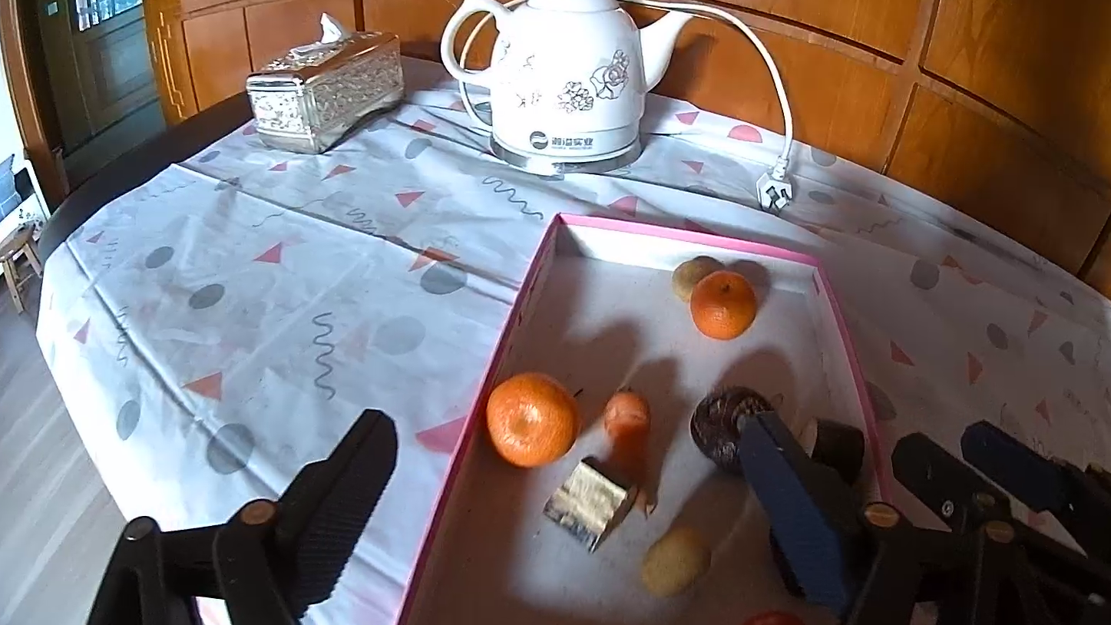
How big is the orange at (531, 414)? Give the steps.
Actual size ~ 3.9 cm
Opposite edges: (523, 373), (542, 465)
Apparent size = sqrt((542 - 523)**2 + (465 - 373)**2) = 94 px
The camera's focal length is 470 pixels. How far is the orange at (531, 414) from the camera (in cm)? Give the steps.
Distance = focal length * actual size / apparent size = 470 * 3.9 / 94 = 19.5 cm
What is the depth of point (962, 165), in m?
0.393
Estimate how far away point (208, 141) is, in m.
0.490
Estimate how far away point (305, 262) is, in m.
0.306
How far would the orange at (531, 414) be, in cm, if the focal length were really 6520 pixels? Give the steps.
Distance = focal length * actual size / apparent size = 6520 * 3.9 / 94 = 270.5 cm
